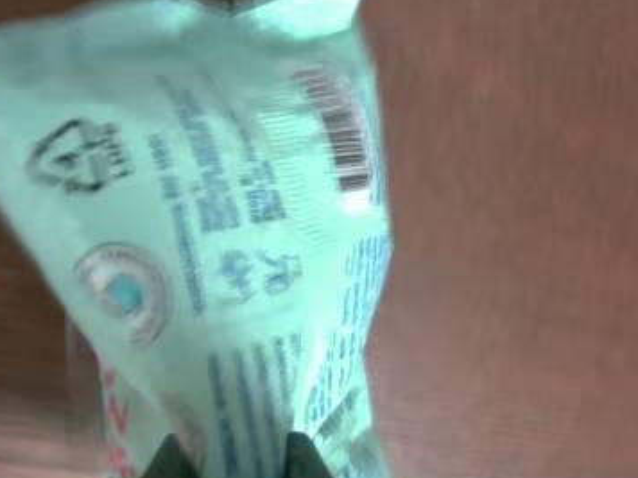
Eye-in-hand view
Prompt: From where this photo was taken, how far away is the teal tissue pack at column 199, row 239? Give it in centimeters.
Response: 8.5

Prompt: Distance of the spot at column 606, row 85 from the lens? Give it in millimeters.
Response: 175

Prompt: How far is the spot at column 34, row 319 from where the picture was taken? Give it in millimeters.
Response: 110

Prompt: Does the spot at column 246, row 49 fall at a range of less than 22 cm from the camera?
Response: yes

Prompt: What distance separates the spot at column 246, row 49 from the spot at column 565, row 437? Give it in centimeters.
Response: 16.3

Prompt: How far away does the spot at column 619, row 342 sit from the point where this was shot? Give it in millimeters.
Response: 201

